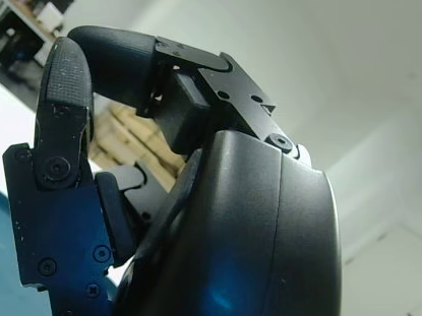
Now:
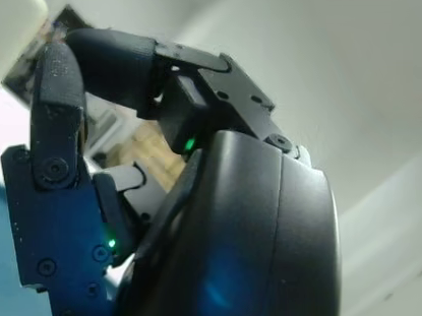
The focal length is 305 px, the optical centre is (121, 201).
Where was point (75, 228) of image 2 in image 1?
moved
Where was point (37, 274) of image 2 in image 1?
on the gripper
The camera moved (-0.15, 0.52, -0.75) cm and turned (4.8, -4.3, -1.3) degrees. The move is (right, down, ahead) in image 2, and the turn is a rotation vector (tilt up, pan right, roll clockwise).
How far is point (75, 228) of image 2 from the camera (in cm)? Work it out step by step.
In image 1: it moved, so can't triangulate
Depth by eye ~ 7.2 cm
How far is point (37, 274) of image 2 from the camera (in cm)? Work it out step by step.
In image 1: it moves with the camera, so can't triangulate
Depth by eye ~ 6.9 cm
